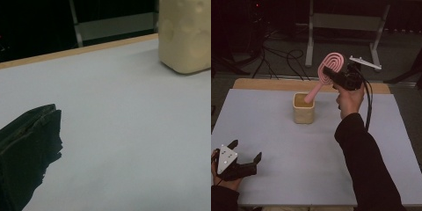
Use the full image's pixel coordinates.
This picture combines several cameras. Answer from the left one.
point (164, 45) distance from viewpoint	29.6 centimeters
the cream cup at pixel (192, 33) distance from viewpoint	24.6 centimeters
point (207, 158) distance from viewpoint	16.4 centimeters
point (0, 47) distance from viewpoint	158.1 centimeters
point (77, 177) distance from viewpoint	17.3 centimeters
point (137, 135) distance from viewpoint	20.2 centimeters
